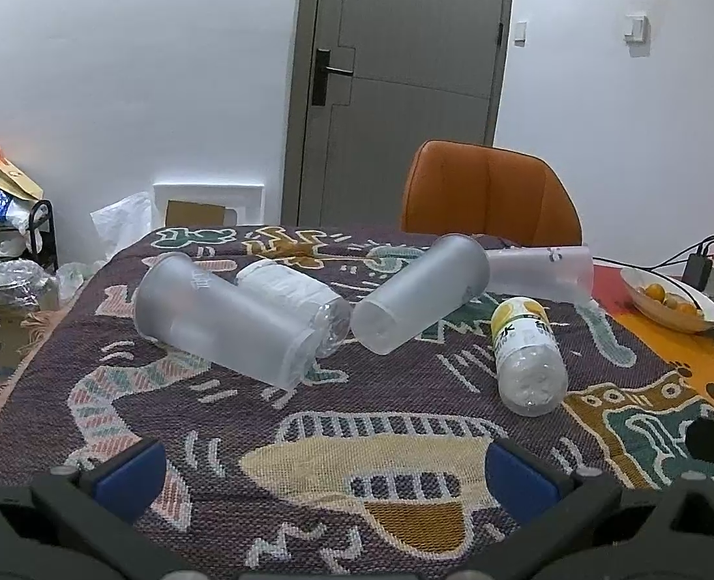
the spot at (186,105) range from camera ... 66.7 inches.
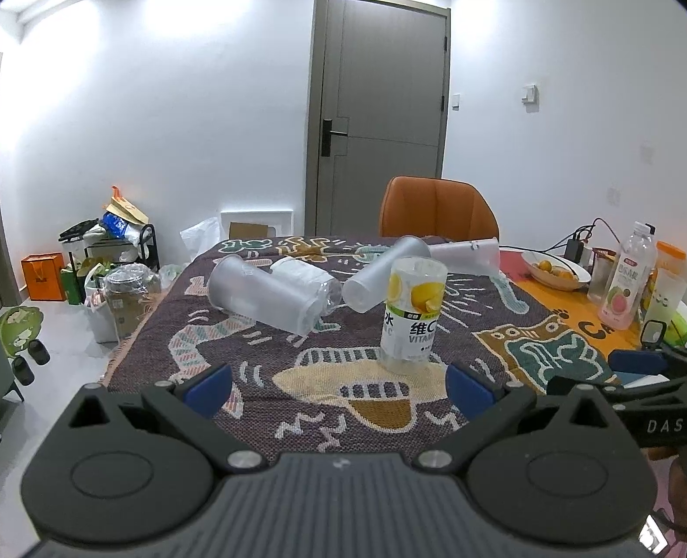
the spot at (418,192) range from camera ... 42.5 inches.
